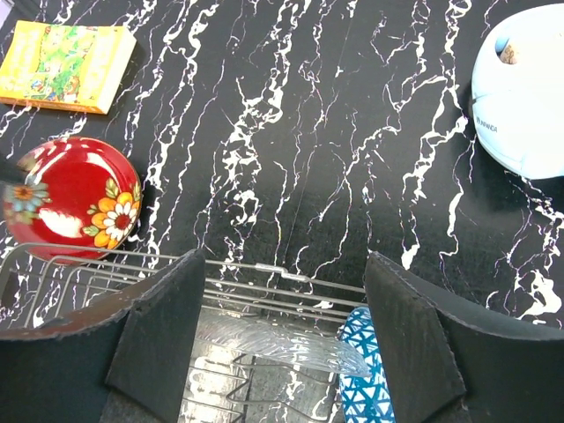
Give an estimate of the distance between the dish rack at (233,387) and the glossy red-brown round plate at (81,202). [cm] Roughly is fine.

approx. 29 cm

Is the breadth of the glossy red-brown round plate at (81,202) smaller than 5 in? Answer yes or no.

no

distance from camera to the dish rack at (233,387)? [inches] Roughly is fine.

approx. 14 in

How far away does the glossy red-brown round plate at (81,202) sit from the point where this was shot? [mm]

approx. 424 mm

